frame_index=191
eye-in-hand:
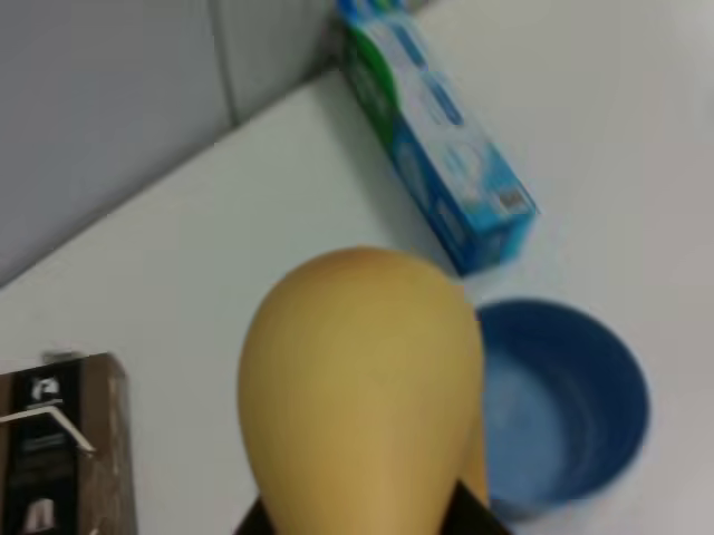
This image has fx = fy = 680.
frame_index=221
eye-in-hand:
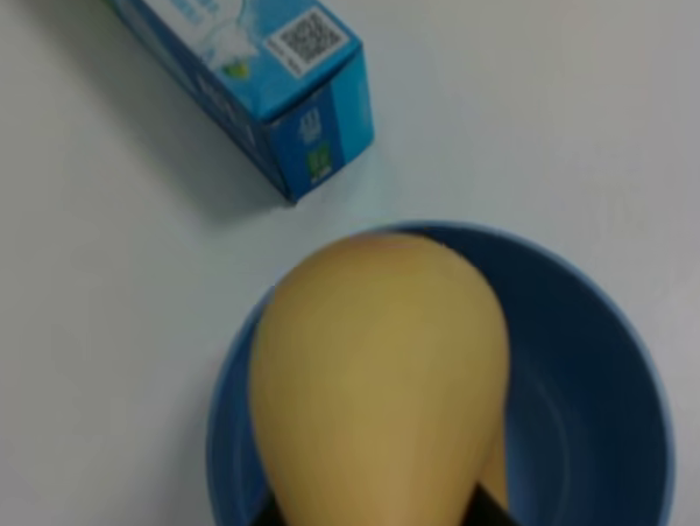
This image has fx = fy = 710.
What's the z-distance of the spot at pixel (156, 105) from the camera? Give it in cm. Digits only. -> 27.4
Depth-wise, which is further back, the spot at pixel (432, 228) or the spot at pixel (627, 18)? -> spot at pixel (627, 18)
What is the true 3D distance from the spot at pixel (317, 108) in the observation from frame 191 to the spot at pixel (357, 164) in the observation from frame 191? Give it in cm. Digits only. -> 6.2
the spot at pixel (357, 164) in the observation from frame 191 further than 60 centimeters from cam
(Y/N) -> N.
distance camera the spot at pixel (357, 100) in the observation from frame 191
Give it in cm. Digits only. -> 50.8
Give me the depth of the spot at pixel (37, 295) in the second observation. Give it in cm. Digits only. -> 25.1
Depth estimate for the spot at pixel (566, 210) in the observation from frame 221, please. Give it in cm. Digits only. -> 23.5
